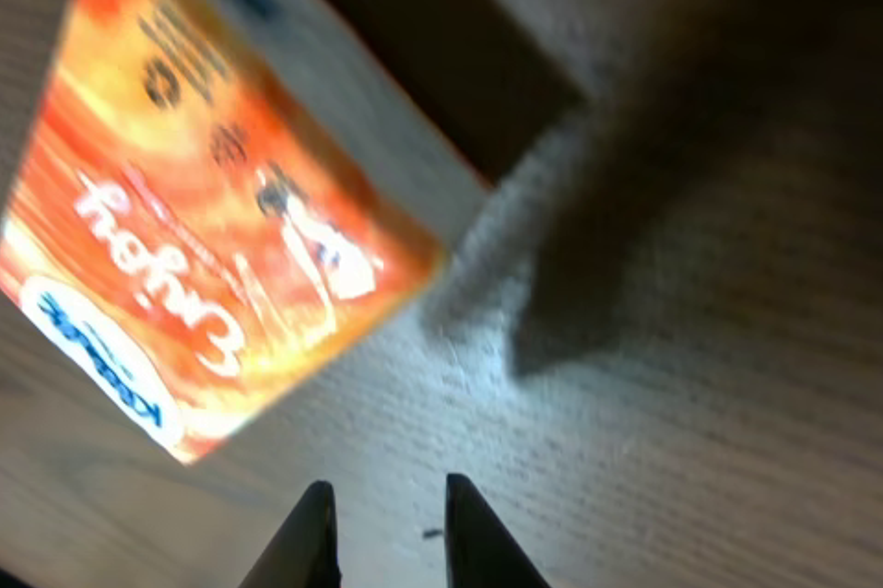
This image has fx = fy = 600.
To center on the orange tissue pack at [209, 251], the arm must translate left.
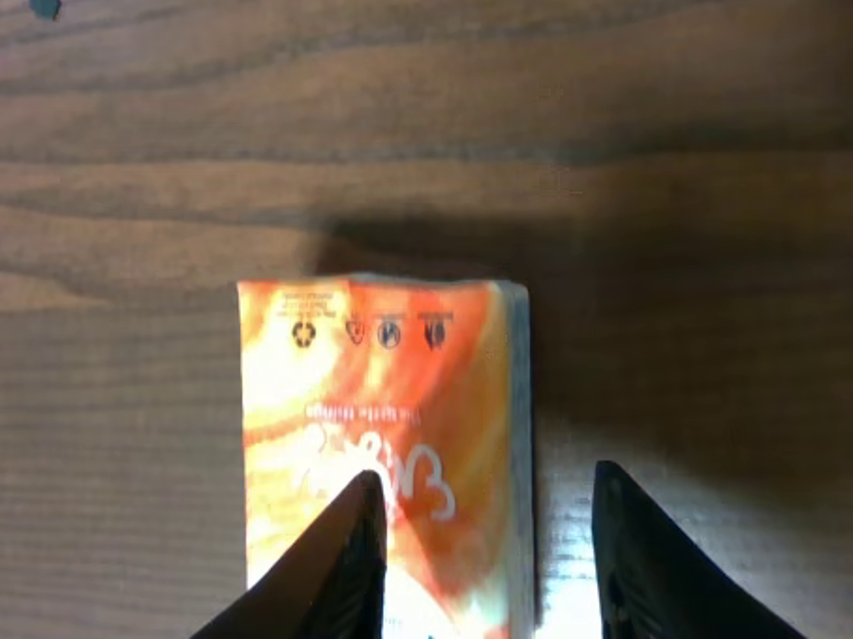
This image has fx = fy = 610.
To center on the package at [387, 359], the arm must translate left.
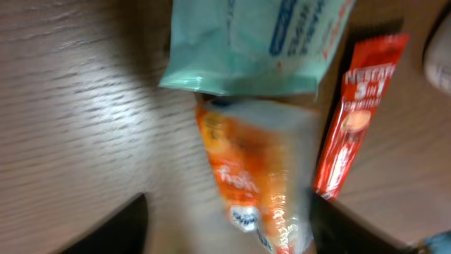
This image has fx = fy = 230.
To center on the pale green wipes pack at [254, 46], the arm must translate right.
